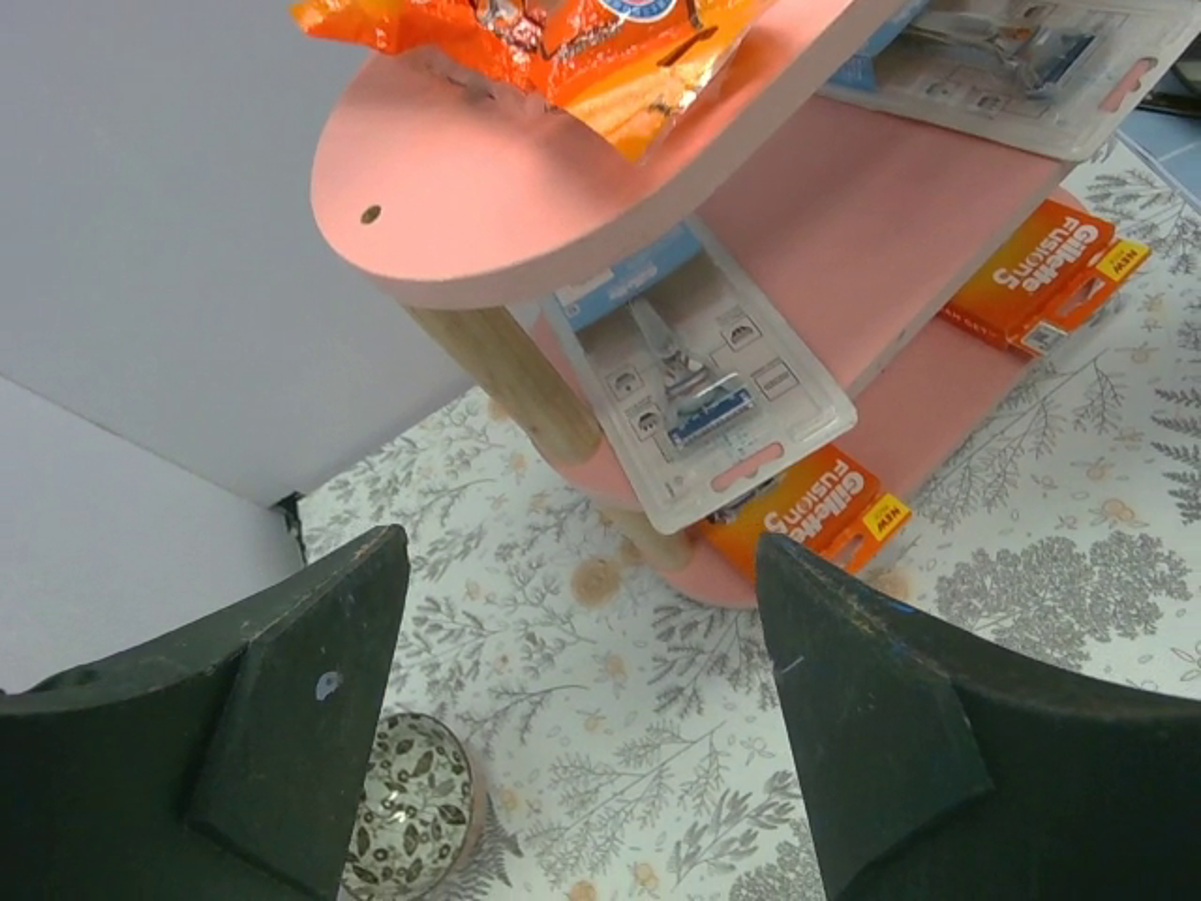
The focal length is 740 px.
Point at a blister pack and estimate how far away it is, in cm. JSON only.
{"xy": [710, 398], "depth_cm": 34.5}
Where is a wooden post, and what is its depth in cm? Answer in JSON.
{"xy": [485, 342], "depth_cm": 28.5}
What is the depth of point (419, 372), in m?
0.68
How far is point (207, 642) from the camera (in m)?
0.09
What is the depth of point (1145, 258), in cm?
45.2
